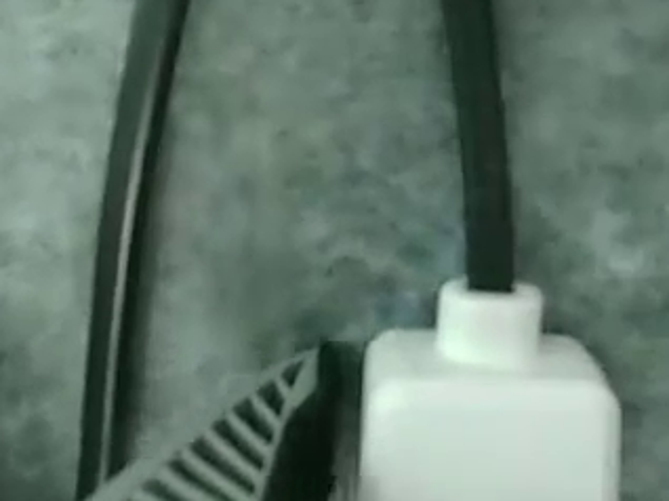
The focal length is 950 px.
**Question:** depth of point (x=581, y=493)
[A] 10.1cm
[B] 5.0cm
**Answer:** A

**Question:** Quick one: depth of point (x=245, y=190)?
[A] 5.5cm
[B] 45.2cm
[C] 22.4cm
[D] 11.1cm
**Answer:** D

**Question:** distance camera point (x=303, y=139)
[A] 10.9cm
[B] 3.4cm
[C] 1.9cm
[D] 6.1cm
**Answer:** A

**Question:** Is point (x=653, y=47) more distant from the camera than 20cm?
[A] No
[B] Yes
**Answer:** A

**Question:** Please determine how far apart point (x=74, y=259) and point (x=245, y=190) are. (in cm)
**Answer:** 2.1cm

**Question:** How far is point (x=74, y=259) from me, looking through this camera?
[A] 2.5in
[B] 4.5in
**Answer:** B

